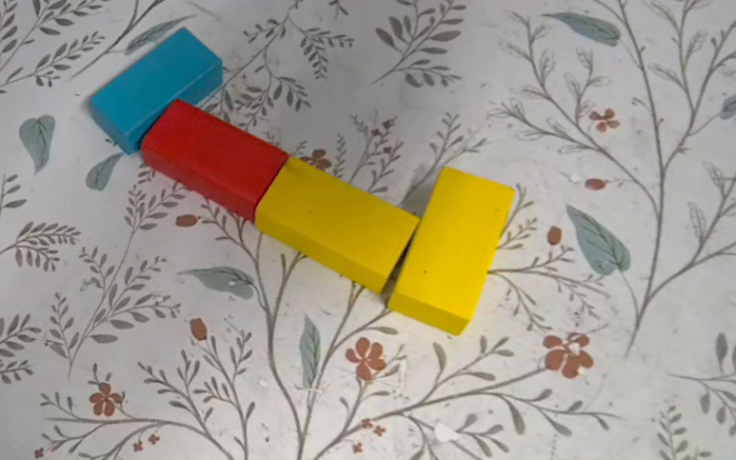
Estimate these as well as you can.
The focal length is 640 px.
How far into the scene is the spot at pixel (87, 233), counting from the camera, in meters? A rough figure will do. Around 0.27 m.
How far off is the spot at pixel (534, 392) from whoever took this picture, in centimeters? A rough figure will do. 27 cm from the camera.
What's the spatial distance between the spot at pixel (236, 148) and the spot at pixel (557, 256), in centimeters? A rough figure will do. My estimate is 14 cm.
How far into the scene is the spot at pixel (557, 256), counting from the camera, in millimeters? 303 mm.
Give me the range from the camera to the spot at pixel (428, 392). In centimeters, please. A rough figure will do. I'd say 26 cm.
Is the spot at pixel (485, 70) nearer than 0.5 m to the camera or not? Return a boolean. true
